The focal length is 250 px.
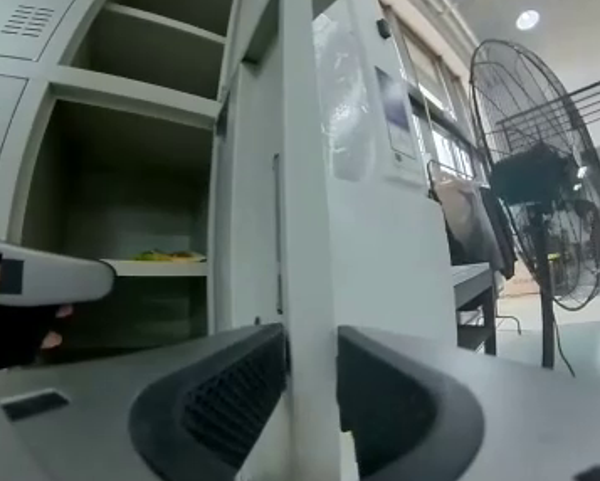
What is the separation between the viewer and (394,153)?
142.5 centimetres

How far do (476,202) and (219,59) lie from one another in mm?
1899

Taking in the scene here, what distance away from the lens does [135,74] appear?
0.444 m

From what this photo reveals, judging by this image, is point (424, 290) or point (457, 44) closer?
point (424, 290)

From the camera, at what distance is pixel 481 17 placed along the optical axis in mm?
2797

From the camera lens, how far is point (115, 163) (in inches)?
20.12

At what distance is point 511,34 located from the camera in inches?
113.94

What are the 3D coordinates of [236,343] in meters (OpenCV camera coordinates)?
(-0.022, 0.036, 0.086)

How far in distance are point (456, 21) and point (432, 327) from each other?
5340 millimetres

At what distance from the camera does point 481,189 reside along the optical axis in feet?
5.499

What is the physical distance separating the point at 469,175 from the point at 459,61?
9.425 ft

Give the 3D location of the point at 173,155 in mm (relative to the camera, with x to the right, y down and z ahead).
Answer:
(-279, -179, 504)

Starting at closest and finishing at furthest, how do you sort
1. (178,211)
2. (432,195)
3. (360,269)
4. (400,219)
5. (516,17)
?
(360,269)
(400,219)
(178,211)
(432,195)
(516,17)

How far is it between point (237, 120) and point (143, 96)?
19.5 cm

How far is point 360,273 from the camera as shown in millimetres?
410

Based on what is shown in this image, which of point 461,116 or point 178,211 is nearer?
point 178,211

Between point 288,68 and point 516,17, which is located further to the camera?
point 516,17

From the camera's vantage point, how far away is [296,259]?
0.112 metres

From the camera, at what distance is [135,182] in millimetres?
599

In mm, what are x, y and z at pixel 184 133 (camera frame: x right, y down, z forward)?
(-210, -186, 406)

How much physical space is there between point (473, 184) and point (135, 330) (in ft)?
7.011

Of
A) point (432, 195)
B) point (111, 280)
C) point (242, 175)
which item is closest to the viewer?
point (111, 280)

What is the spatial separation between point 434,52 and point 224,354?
18.901 feet
